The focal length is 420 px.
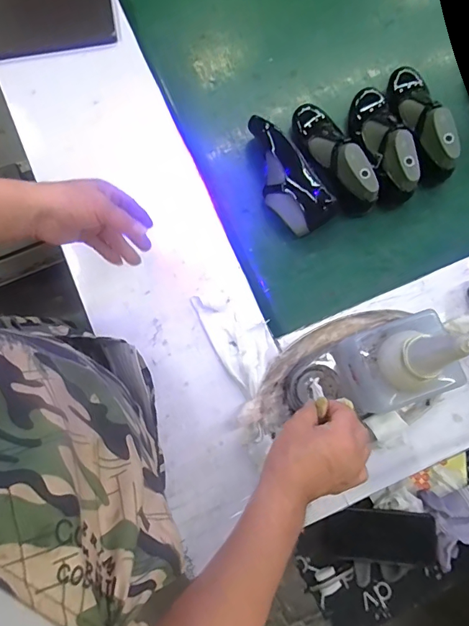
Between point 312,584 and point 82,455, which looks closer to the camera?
point 82,455

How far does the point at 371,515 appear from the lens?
2.217ft

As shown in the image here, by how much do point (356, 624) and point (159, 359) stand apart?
1.706 ft

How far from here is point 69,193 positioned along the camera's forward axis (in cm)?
46.0

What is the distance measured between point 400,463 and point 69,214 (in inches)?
21.16

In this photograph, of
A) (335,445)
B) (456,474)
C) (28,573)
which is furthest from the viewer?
(456,474)

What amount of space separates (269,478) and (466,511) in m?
0.433

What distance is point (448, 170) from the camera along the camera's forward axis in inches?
27.49

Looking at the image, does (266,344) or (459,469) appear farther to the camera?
(459,469)

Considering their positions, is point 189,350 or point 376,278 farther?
point 376,278

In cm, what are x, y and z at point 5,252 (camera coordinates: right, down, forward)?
(-62.2, -16.4, 115.1)

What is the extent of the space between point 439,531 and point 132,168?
75.8 centimetres

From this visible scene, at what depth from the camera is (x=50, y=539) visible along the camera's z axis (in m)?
0.207

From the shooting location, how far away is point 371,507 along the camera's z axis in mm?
674

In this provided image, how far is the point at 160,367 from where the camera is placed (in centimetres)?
62.0

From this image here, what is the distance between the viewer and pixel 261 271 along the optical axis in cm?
70.8

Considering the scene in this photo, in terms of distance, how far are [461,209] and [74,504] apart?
29.84 inches

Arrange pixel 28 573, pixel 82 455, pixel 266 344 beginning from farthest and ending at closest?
pixel 266 344, pixel 82 455, pixel 28 573

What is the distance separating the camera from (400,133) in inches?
26.57

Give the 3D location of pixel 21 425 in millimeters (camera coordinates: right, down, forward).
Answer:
(-127, 67, 251)

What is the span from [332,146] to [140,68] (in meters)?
0.348

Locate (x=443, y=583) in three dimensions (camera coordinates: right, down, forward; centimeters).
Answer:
(33.3, 43.0, 66.9)

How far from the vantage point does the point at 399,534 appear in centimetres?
66.3
